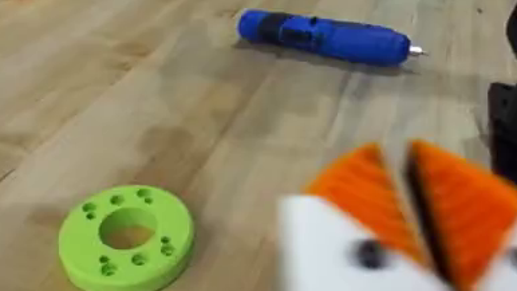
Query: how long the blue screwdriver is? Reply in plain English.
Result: I'd put the blue screwdriver at 23.0 cm.
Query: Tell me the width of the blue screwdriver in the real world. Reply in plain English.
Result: Close to 4.0 cm.
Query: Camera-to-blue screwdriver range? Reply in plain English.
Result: Close to 55.8 cm.
